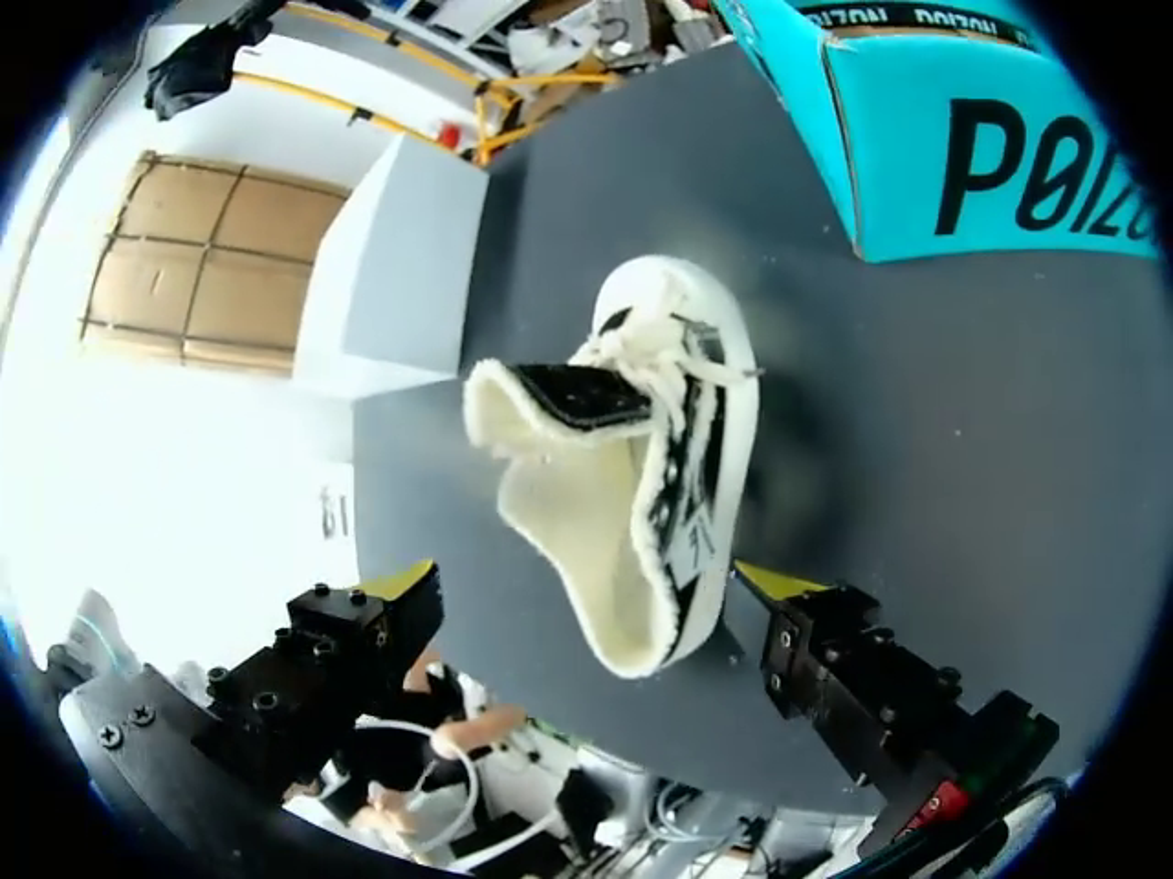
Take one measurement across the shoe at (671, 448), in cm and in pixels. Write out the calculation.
Real size ≈ 14.9 cm
Opposite edges: (531, 543), (756, 391)
Size in pixels = √((756 - 531)² + (543 - 391)²) = 272 px
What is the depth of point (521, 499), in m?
0.201
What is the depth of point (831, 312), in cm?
18.7
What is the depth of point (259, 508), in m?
1.055
